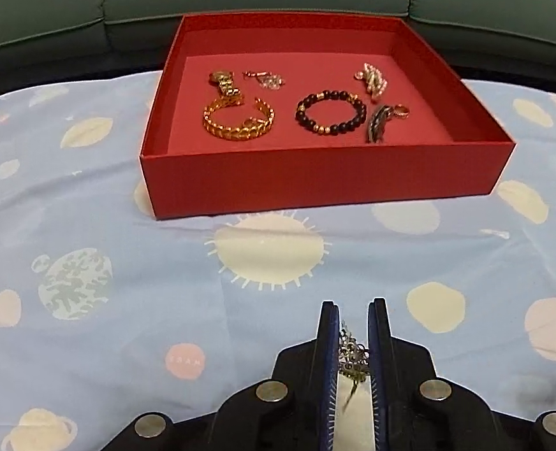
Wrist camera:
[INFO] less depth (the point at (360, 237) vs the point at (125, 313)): the point at (125, 313)
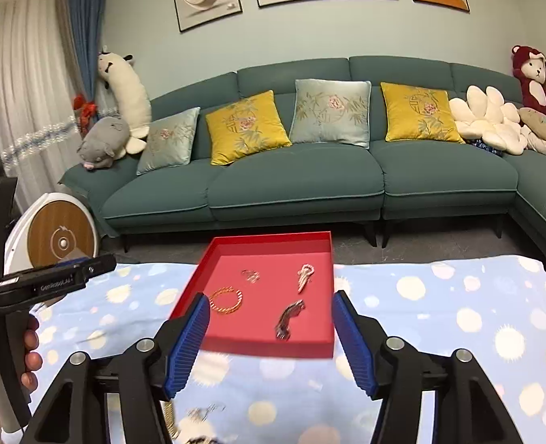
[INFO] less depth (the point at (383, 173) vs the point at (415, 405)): the point at (415, 405)
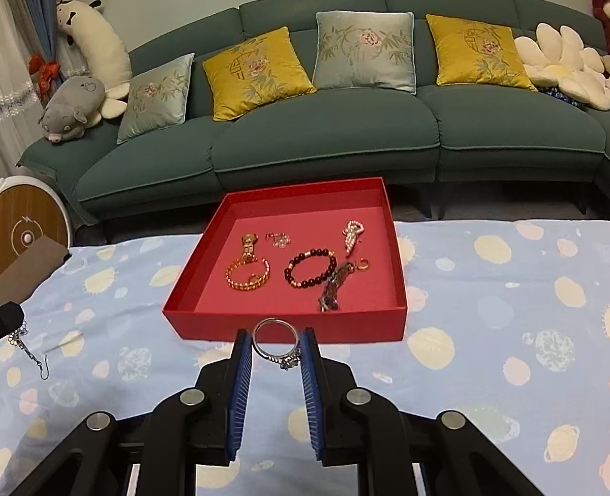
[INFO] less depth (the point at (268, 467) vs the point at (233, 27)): the point at (268, 467)
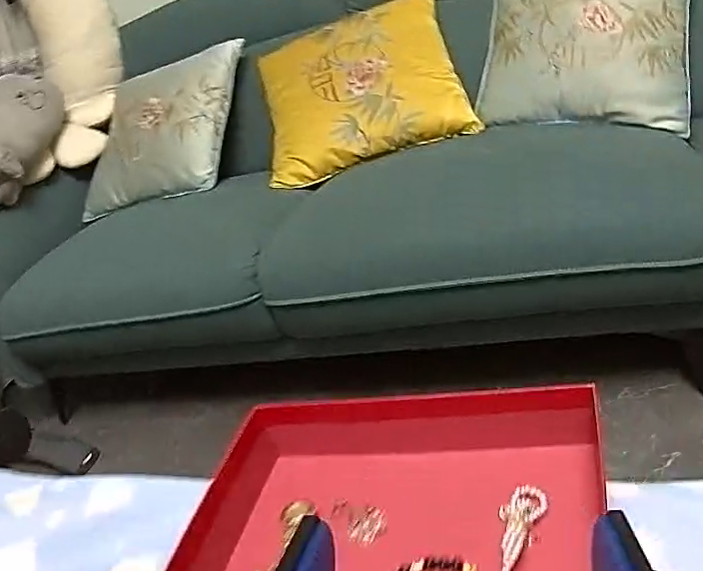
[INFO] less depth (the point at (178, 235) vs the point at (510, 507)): the point at (510, 507)
